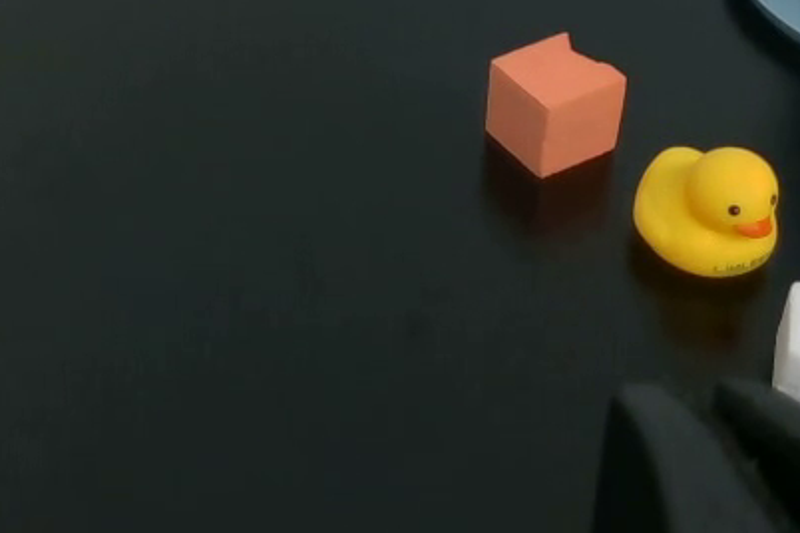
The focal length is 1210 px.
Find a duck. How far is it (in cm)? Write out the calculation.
Position in the image: (707, 207)
Edges: (705, 152), (705, 275)
Apparent span = 275 - 152 = 123 px
Physical span ≈ 4.4 cm
Depth = focal length · physical span / apparent span = 1210 · 4.4 / 123 = 43.3 cm
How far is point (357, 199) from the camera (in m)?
0.477
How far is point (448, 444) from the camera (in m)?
0.386
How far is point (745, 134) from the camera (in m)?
0.489
